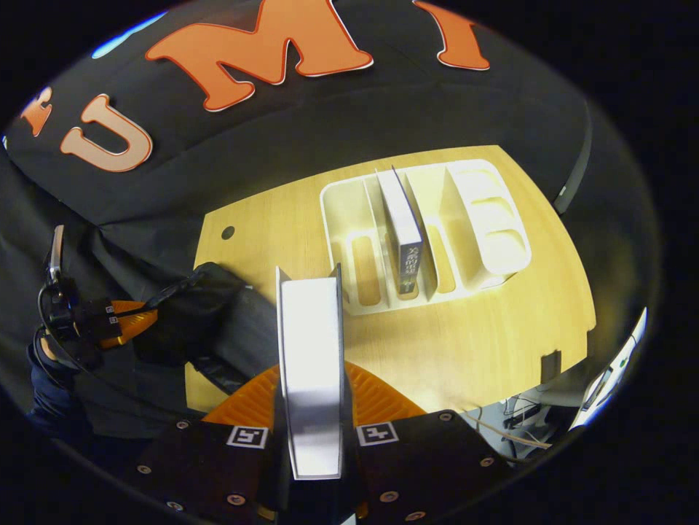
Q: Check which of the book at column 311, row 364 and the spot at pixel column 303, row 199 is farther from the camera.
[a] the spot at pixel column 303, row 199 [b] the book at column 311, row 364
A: a
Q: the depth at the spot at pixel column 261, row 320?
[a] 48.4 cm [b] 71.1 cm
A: a
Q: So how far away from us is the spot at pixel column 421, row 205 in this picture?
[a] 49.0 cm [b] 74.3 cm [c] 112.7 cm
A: a
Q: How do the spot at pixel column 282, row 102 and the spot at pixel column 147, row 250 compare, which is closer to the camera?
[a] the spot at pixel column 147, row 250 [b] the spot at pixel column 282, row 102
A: b
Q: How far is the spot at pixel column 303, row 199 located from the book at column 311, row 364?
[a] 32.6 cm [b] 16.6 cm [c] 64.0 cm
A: c
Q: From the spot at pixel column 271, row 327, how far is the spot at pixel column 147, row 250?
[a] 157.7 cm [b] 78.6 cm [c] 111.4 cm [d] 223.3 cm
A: b
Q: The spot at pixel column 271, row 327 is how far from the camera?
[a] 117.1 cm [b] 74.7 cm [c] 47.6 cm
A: c
